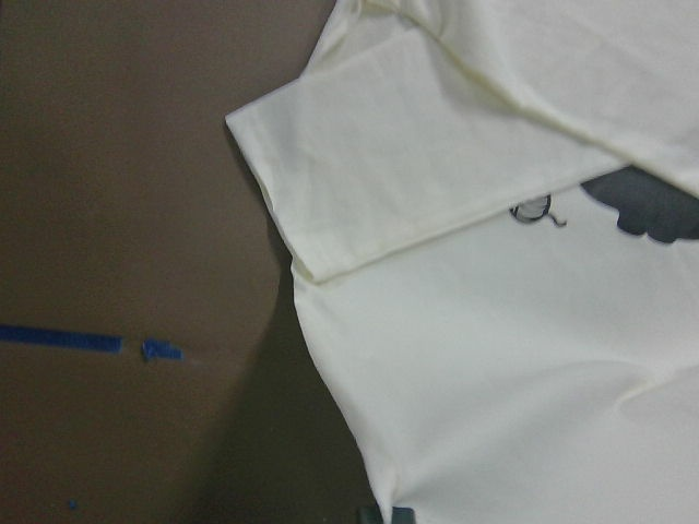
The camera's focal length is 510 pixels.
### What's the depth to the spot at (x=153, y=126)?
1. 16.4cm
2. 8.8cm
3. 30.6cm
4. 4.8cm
3

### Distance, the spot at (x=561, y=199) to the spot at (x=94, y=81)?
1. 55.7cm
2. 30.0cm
2

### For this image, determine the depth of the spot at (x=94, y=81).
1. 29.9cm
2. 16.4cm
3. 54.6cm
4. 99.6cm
1

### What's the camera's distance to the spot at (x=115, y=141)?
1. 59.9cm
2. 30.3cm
2

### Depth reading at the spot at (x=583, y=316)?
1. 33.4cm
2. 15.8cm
1

